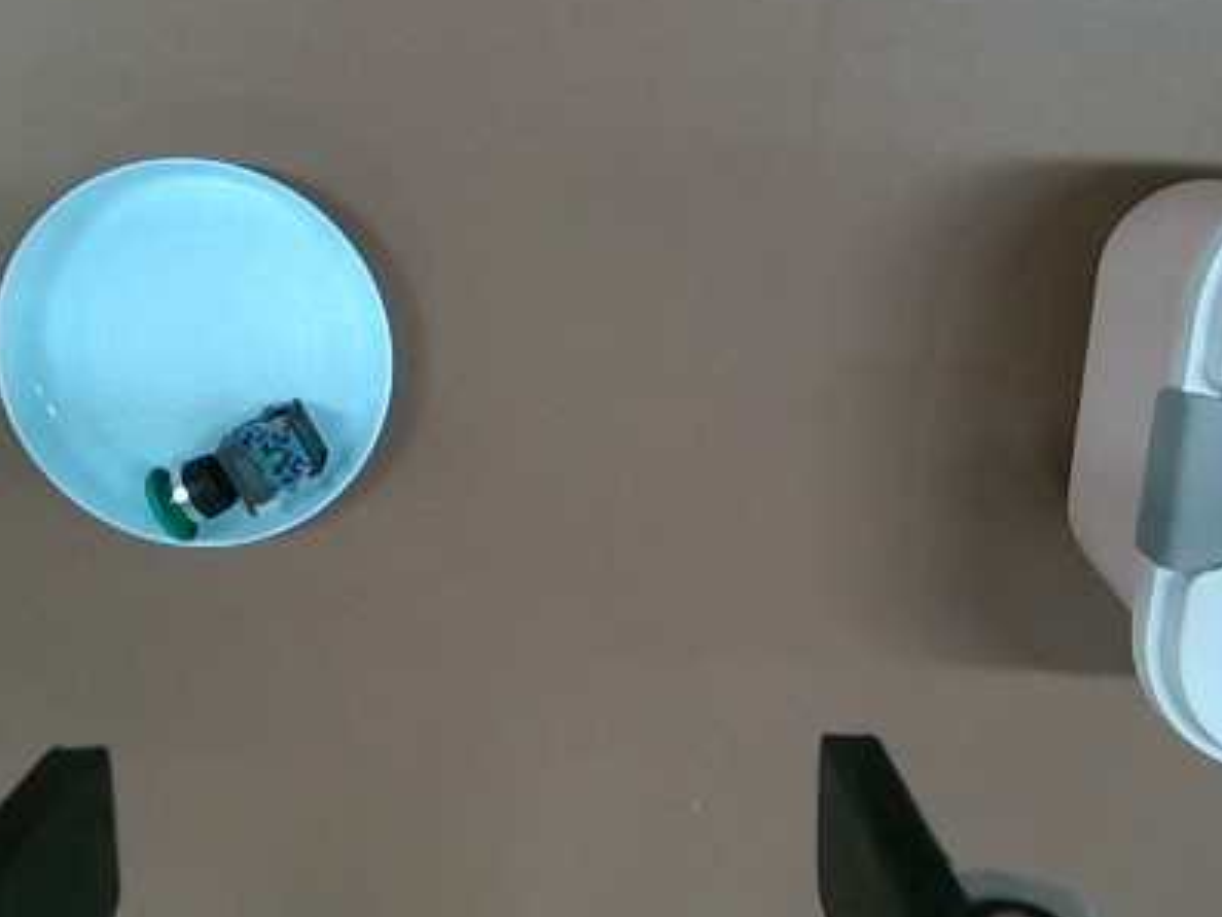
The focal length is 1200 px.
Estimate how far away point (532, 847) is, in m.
0.622
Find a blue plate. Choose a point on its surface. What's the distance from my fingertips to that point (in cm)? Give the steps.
Where the fingertips would meet: at (474, 765), depth ≈ 16.4 cm
Blue plate: at (140, 304), depth ≈ 56.4 cm
Forward = object depth − fingertip depth = 56.4 − 16.4 = 40.0 cm
Right of the fingertips ≈ -18.3 cm
Down from the fingertips ≈ -6.6 cm
Straight-line distance = √(forward² + right² + down²) = √(40.0² + (-18.3)² + (-6.6)²) = 44.5 cm
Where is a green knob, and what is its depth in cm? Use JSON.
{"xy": [263, 461], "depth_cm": 54.9}
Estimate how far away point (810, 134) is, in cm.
54.7
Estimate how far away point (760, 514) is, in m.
0.585
